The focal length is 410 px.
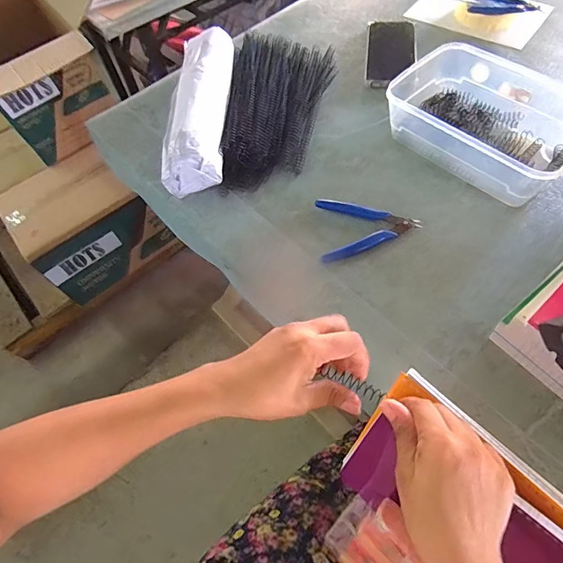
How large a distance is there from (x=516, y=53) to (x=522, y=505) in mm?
668

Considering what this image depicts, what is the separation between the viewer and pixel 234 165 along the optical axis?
1.733 feet

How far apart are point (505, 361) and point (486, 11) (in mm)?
632

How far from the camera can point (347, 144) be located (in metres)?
0.56

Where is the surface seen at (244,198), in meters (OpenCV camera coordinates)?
(-0.048, -0.109, 0.526)

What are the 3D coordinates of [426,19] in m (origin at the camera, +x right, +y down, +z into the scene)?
(0.262, -0.475, 0.701)

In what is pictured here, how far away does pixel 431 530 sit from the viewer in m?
0.26

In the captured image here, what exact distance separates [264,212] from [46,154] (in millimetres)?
1022

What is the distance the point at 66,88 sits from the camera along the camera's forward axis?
1123mm

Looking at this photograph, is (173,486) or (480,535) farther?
(173,486)

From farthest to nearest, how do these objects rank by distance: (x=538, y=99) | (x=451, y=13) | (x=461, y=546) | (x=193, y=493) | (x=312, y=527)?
(x=193, y=493)
(x=451, y=13)
(x=538, y=99)
(x=312, y=527)
(x=461, y=546)

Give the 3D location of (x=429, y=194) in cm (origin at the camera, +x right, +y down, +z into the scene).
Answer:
(18.9, -11.2, 50.7)

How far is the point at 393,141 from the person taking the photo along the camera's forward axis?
1.817 ft

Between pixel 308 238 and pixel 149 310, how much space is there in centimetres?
117.8

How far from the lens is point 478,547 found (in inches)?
9.96

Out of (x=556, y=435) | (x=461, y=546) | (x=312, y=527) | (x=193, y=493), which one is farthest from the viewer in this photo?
(x=193, y=493)

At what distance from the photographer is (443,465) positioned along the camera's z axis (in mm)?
267

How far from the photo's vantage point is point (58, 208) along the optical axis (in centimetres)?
118.4

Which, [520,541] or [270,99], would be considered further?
[270,99]

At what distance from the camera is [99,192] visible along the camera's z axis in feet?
3.88

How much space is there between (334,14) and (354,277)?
58.6cm

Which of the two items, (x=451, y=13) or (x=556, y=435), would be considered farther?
(x=451, y=13)

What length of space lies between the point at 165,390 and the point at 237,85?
0.46m
